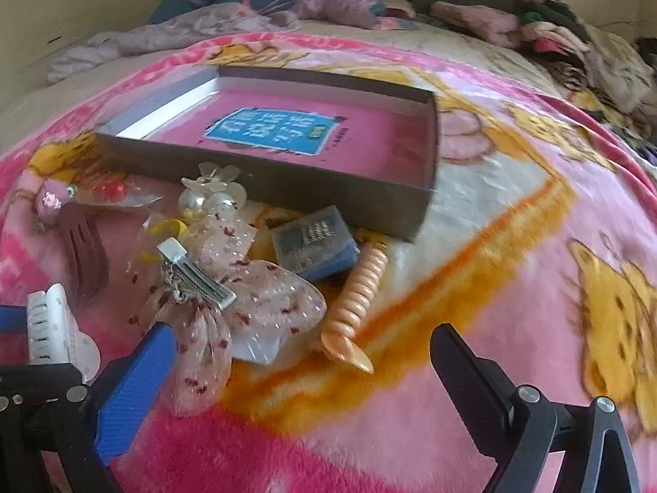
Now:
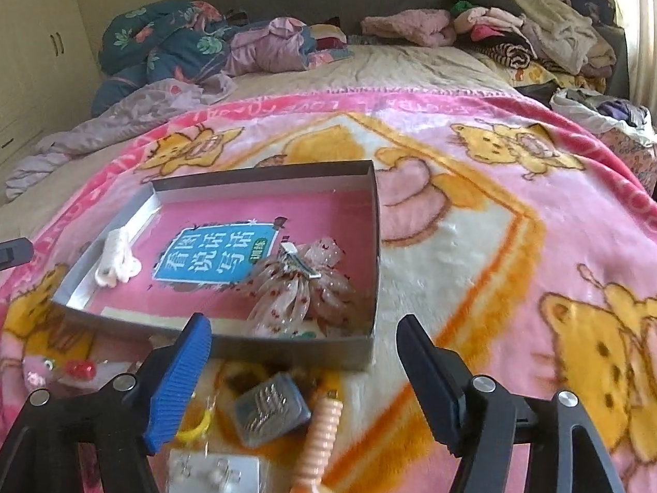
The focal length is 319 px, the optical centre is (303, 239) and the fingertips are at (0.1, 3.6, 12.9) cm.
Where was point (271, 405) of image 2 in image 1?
[318, 231]
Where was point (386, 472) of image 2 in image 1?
[423, 341]
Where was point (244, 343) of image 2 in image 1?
[298, 172]
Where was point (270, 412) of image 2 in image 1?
[316, 237]
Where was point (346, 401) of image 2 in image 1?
[390, 260]
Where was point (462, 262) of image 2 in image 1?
[504, 188]
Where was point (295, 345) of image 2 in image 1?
[352, 178]
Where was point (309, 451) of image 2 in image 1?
[349, 293]
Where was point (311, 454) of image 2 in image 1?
[351, 297]
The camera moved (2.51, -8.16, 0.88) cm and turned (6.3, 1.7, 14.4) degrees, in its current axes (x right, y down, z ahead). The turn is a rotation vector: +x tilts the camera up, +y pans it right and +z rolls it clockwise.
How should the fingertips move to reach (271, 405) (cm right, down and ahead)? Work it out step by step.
In image 1: (318, 231)
Lens distortion: too large to triangulate
Depth ≈ 16.6 cm
Right of the camera ≈ -1.8 cm
Down from the camera ≈ 9.6 cm
Offset = (right, down, depth) - fingertips = (-1.8, 9.6, 16.6) - (0.1, 3.6, 12.9) = (-1.9, 6.0, 3.7) cm
Is that point where the fingertips would close? no
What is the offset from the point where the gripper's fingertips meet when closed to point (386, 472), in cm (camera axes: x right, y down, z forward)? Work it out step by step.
In image 1: (423, 341)
Lens distortion: too large to triangulate
Depth ≈ 14.3 cm
Right of the camera ≈ 4.8 cm
Down from the camera ≈ 13.5 cm
Offset = (right, down, depth) - fingertips = (4.8, 13.5, 14.3) - (0.1, 3.6, 12.9) = (4.7, 9.9, 1.4) cm
Is that point where the fingertips would close? no
